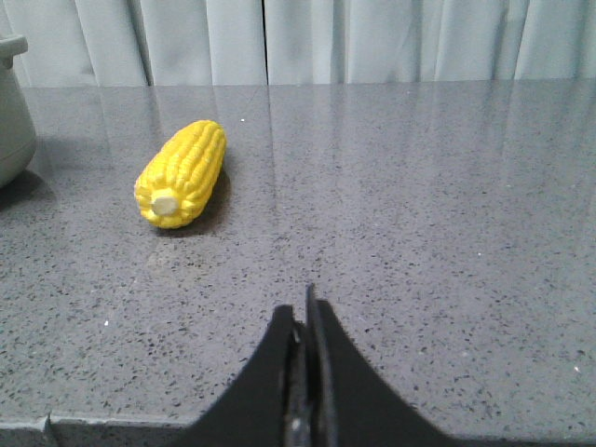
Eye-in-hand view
What's the straight distance from the corn near (182, 171) over to point (267, 419) (centimeters)?
25.5 centimeters.
Please tell me the depth of the corn near (182, 171) as seen from the camera. [centimeters]
30.5 centimeters.
Need the closer of point (166, 265) and point (331, 71) to the camera.
Point (166, 265).
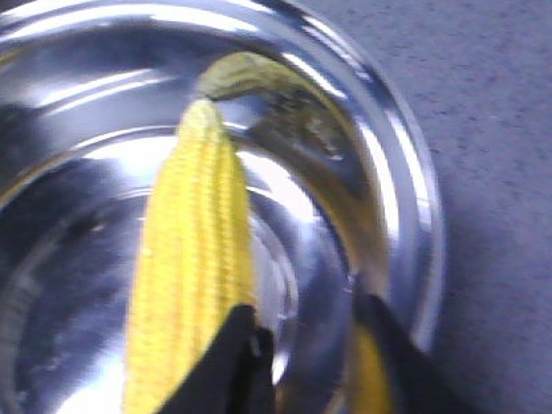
What's the straight distance from the steel bowl near (405, 173) over to the corn near (191, 238) (centimeters)?
8.5 centimeters.
Please tell me the depth of point (85, 24) as seen from the camera. [centimeters]
26.3 centimeters.
Need the closer of the steel bowl near (405, 173) and the corn near (191, 238) to the camera.
The steel bowl.
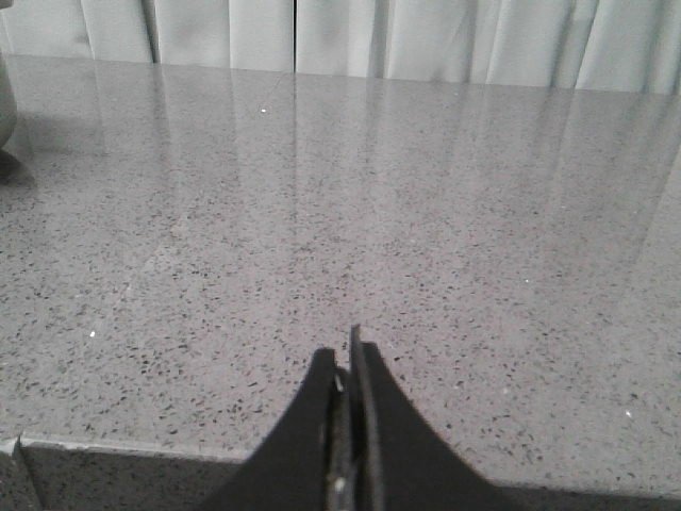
What's the straight distance from the curtain near (319, 32) over to point (151, 451) (centimeters)?
63.6 centimeters.
Please tell me the depth of point (520, 43) as seen from the camera. [centimeters]
69.9 centimeters.
Need the closer of point (404, 314) and point (50, 63) to the camera.
Point (404, 314).
